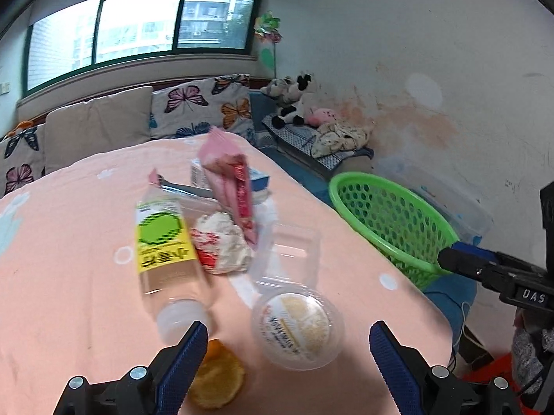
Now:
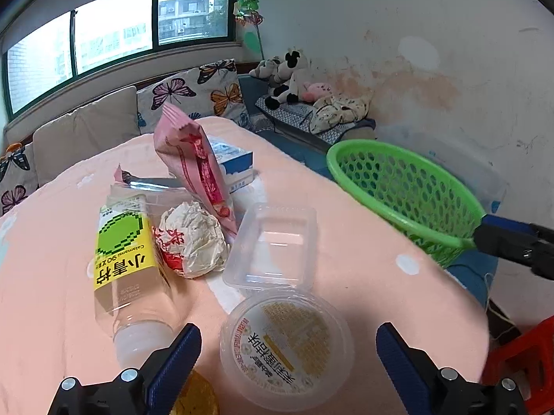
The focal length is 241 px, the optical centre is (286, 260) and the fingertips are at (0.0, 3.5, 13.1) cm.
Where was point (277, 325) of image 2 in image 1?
[290, 313]
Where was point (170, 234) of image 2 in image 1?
[209, 236]
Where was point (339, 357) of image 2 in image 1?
[332, 342]
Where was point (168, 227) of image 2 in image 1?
[206, 230]
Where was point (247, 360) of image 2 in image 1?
[268, 334]
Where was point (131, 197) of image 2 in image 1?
[168, 199]
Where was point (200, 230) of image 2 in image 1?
[232, 237]
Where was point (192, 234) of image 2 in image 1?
[225, 238]
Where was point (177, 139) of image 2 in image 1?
[225, 162]
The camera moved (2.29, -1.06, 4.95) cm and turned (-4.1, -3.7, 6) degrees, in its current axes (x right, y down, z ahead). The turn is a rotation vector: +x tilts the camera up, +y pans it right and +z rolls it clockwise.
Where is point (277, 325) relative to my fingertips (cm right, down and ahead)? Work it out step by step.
Match in image 1: (290, 313)
Lens distortion: small
Without the rotation = (290, 313) rotated by (4.1, 3.7, -6) degrees = (310, 294)
Disparity in x = 310 - 277 = 33 px
Pixels from centre = 310 - 286 = 24 px
Depth = (focal length * move right - pixels from centre * move ahead) / disparity = (241 * 2.29 - 24 * 4.95) / 33 = (551.89 - 118.8) / 33 = 433.09 / 33 = 13.1 cm
Right of the camera = (x - centre x) * depth / focal length = (277 - 286) * 13.1 / 241 = -0.5 cm
Down from the camera = (y - centre y) * depth / focal length = (325 - 260) * 13.1 / 241 = 3.5 cm
From the fingertips = (right, down, depth) - fingertips = (-0.5, 3.5, 13.1) - (0.0, 3.5, 13.1) = (-0.5, 0.0, 0.0) cm
Between the fingers? yes
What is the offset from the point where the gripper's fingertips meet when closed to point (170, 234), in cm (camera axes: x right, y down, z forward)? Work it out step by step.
Match in image 1: (209, 236)
Lens distortion: too large to triangulate
Depth: about 15.3 cm
Right of the camera: about -8.0 cm
Down from the camera: about -1.8 cm
From the fingertips = (right, down, depth) - fingertips = (-8.0, -1.8, 15.3) - (0.0, 3.5, 13.1) = (-8.0, -5.3, 2.2) cm
Between the fingers? no
